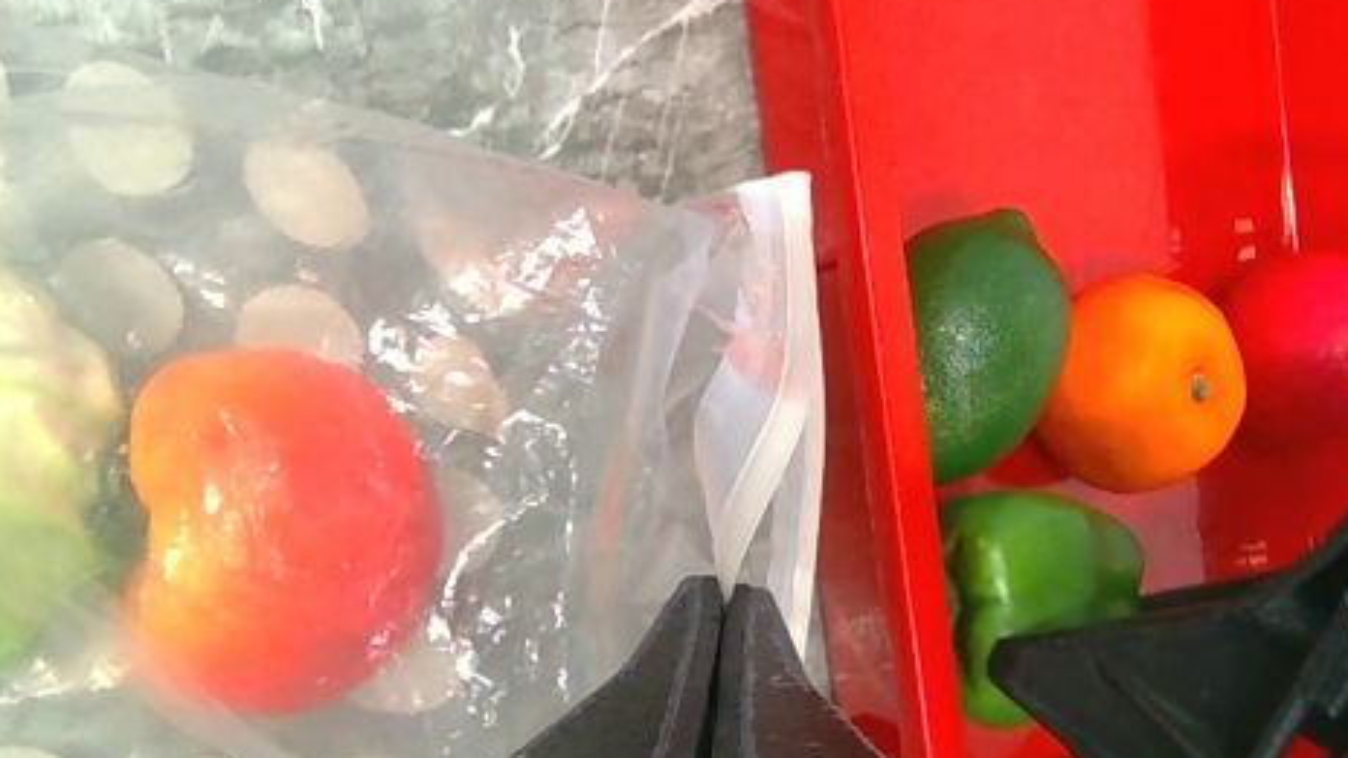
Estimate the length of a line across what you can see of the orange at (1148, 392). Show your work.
Physical size ~ 7.1 cm
Edges: (1120, 488), (1180, 285)
Size in the image = sqrt((1180 - 1120)**2 + (488 - 285)**2) = 212 px
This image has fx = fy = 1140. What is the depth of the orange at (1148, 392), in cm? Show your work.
Distance = focal length * physical size / size in the image = 1140 * 7.1 / 212 = 38.2 cm
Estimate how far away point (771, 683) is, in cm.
10.6
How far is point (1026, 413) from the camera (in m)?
0.343
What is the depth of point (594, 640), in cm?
33.3
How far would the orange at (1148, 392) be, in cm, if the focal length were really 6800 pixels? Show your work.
Distance = focal length * physical size / size in the image = 6800 * 7.1 / 212 = 227.7 cm
